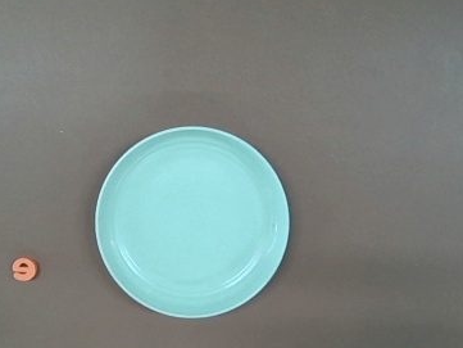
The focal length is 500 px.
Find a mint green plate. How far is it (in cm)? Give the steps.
Location: (193, 206)
Edge pixels: (95, 222), (289, 222)
Size in pixels = 289 − 95 = 194 px
Actual size ≈ 19.9 cm
Distance from the camera = focal length × actual size ÷ size in pixels = 500 × 19.9 ÷ 194 = 51.3 cm
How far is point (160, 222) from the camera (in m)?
0.529
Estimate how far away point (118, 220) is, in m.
0.525
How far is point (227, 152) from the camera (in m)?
0.507
